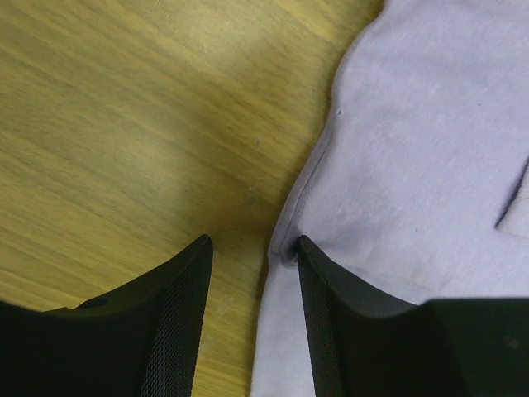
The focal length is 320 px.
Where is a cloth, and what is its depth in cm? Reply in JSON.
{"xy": [402, 192], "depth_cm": 14.7}
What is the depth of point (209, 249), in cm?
14.4
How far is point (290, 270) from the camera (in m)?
0.158
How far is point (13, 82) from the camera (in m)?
0.124
